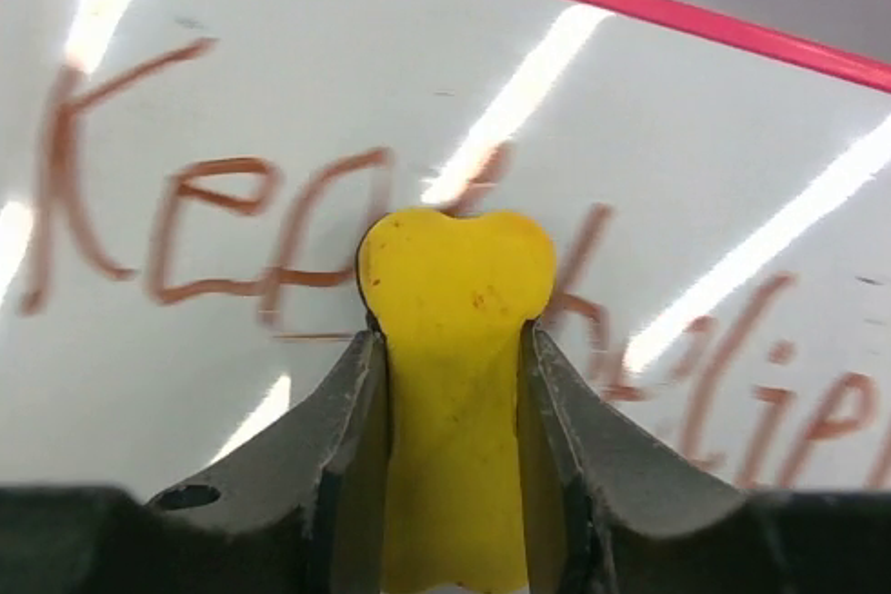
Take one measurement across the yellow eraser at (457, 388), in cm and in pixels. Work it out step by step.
True span ≈ 6.5 cm
Edges: (457, 218), (457, 584)
Span in pixels = 584 - 218 = 366 px
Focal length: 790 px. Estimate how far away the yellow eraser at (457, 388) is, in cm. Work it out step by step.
Depth = focal length × true span / span in pixels = 790 × 6.5 / 366 = 14.0 cm
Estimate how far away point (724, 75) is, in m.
0.175
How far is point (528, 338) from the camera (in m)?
0.136
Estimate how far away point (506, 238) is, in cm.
14.4
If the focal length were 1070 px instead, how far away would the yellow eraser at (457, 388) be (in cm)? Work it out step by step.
Depth = focal length × true span / span in pixels = 1070 × 6.5 / 366 = 19.0 cm
